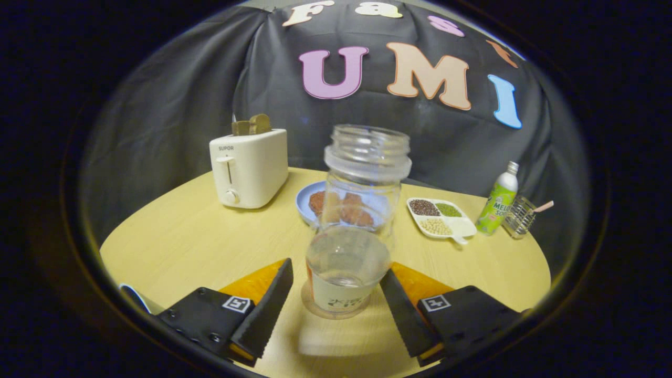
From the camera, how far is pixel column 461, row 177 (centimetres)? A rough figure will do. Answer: About 56 centimetres from the camera.
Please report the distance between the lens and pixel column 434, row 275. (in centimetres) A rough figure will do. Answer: 20 centimetres.
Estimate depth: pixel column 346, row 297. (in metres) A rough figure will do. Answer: Roughly 0.11 metres from the viewpoint.
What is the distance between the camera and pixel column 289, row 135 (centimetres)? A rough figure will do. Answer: Roughly 70 centimetres.
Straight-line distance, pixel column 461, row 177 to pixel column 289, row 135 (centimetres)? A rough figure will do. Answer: That's roughly 76 centimetres.
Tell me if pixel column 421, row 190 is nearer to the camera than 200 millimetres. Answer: Nope.
